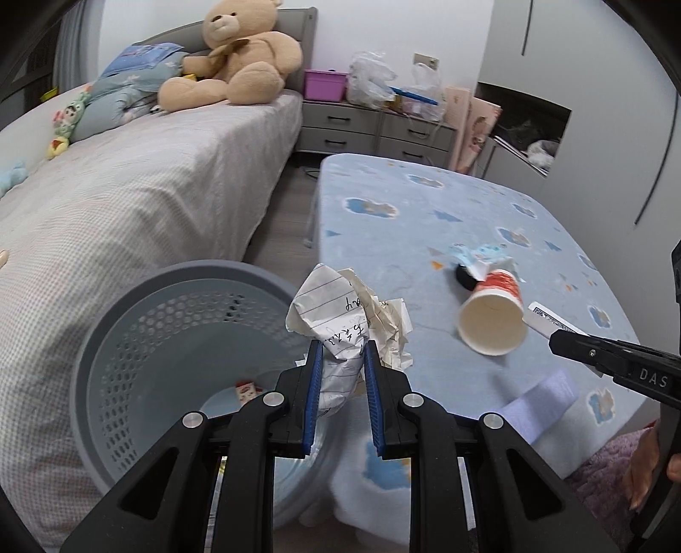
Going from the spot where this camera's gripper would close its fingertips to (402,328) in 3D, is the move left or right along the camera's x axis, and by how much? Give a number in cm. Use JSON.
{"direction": "right", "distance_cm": 3.2}

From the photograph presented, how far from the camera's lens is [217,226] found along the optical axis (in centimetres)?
52.7

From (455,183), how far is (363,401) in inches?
22.17

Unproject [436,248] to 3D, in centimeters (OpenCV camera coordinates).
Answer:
(13.4, -5.9, 34.9)

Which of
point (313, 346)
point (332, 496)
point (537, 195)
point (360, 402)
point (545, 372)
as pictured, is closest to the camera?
point (313, 346)

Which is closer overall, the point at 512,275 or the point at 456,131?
the point at 512,275

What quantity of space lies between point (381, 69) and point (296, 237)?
1005 millimetres

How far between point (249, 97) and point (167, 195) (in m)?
0.708

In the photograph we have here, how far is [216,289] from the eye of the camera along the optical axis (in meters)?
0.263

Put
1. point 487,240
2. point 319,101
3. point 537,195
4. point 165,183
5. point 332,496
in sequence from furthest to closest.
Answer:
1. point 319,101
2. point 537,195
3. point 487,240
4. point 165,183
5. point 332,496

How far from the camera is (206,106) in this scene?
0.761 m

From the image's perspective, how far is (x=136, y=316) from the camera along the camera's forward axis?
0.221 metres

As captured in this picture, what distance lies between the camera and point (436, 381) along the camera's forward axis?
214 millimetres

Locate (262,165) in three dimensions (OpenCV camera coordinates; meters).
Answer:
(-0.266, -0.418, 0.776)

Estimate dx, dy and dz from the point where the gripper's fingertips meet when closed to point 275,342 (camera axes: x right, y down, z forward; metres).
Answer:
(-0.078, 0.026, 0.168)

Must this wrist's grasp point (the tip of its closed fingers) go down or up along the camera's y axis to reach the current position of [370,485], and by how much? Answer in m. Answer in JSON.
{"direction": "down", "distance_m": 0.105}

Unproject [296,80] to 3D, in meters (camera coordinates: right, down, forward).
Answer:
(-0.261, -1.205, 1.130)

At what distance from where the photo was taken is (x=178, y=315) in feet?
0.880

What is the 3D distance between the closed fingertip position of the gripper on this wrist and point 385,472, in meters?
0.107

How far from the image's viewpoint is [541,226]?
0.505m

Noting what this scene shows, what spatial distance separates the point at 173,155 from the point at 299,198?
35.25 inches

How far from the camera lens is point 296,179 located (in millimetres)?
1364

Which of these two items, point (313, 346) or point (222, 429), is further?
point (313, 346)

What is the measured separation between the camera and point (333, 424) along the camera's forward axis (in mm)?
162

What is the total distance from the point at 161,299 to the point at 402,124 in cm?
151.3

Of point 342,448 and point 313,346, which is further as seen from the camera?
point 342,448

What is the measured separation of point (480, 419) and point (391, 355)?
7.1 centimetres
